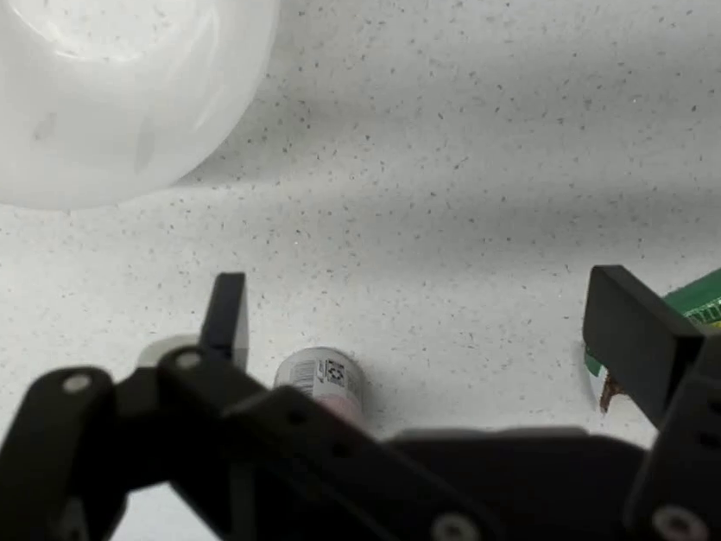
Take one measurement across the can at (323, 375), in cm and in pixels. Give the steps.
Actual span ~ 5.2 cm
Opposite edges: (286, 358), (363, 394)
Span in the image = sqrt((363 - 286)**2 + (394 - 358)**2) = 85 px
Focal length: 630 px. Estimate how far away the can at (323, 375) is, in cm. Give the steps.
Depth = focal length * actual span / span in the image = 630 * 5.2 / 85 = 38.5 cm
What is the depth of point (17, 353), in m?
0.42
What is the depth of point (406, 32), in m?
0.31
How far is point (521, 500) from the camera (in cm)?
8.1
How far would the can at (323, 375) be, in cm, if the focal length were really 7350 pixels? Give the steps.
Depth = focal length * actual span / span in the image = 7350 * 5.2 / 85 = 449.6 cm
